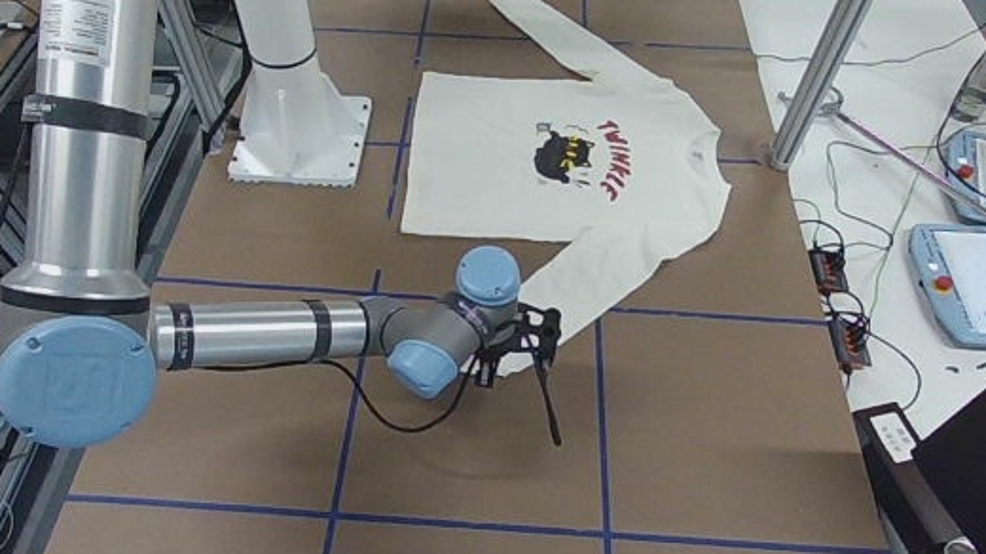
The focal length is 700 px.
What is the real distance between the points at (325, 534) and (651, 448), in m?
0.509
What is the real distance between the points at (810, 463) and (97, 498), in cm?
107.8
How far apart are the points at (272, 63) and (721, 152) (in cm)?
92.3
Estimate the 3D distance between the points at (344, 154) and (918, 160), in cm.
130.3
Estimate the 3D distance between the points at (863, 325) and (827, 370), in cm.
20.1
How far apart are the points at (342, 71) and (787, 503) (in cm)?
129.1
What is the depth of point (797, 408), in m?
1.127
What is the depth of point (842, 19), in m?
1.167
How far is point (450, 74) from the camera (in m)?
1.632
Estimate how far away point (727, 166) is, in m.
1.453
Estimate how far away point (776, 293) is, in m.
1.266
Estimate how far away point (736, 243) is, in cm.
133.6
